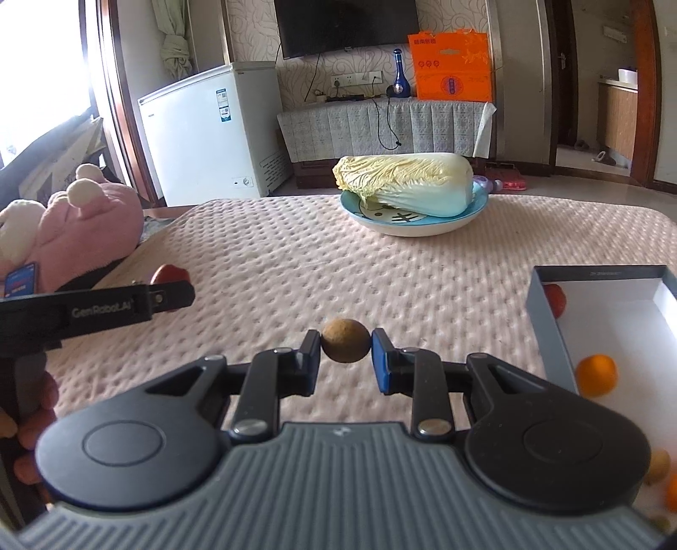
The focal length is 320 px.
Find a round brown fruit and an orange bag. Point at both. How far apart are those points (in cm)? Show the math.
Round brown fruit: pixel (345, 345), depth ≈ 13.5 cm
Orange bag: pixel (450, 67), depth ≈ 130.2 cm
Difference across the image ≈ 113.8 cm
Depth difference = 130.2 - 13.5 = 116.7 cm
Straight-line distance = sqrt(difference across the image^2 + depth difference^2) = sqrt(113.8^2 + 116.7^2) = 163.0 cm
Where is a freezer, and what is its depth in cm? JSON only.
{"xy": [211, 127], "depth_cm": 160.3}
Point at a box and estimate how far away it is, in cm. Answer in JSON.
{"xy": [600, 273], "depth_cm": 21.3}
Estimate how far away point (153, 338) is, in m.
0.27
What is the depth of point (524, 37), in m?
1.33
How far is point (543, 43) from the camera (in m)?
1.29
